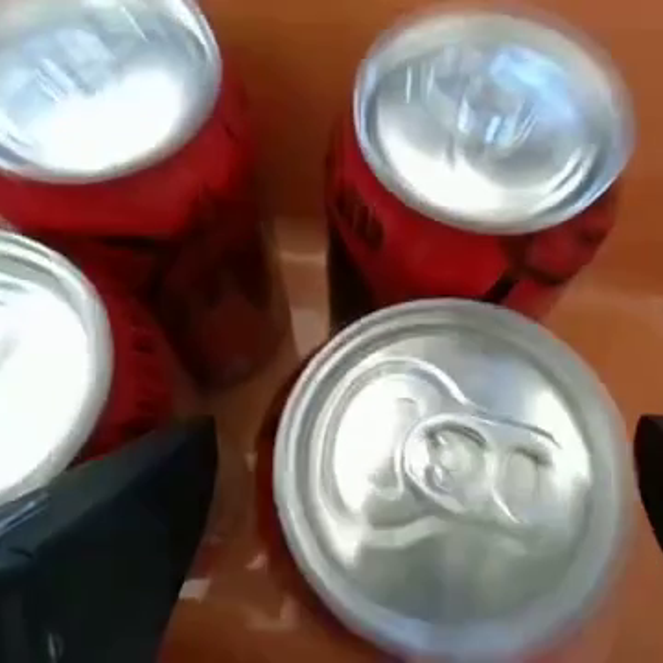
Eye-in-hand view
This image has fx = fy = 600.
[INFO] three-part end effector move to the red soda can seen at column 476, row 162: right by 0.014 metres / up by 0.048 metres / forward by 0.026 metres
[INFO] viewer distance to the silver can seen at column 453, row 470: 0.093 metres
